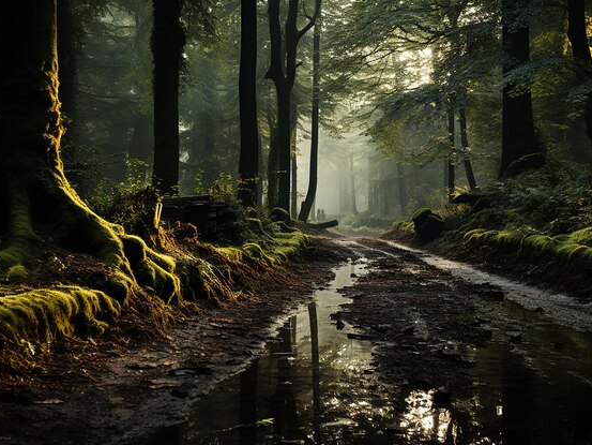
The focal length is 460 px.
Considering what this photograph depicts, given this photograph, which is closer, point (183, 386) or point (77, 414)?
point (77, 414)

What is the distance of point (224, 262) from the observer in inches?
335

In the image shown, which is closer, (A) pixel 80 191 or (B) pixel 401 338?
(B) pixel 401 338

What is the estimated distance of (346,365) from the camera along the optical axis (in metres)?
4.44

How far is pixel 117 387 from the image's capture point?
361 cm

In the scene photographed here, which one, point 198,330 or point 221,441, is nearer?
point 221,441

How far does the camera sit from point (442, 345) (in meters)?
5.11

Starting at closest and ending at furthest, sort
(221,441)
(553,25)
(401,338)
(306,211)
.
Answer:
(221,441) → (401,338) → (553,25) → (306,211)

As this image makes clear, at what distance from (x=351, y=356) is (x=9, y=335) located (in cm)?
305

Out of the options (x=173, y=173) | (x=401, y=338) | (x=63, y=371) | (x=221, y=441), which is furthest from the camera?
(x=173, y=173)

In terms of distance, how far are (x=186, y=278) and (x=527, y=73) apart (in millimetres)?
11697

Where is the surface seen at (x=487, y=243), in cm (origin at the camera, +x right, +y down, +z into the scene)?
(560, 63, 1358)

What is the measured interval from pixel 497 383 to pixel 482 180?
40.5 meters

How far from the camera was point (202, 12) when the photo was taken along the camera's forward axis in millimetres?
13443

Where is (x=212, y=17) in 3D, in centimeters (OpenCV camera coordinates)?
(-254, -621, 1408)

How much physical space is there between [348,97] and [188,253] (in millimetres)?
21369

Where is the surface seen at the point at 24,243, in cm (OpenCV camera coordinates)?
(-314, 25, 534)

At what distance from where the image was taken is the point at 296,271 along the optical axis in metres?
11.9

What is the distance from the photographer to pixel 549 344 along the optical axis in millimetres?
5169

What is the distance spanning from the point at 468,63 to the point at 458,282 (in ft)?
35.1

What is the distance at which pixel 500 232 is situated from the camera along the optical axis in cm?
1340

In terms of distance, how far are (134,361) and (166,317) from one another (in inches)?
51.9

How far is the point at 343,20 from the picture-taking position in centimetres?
2707
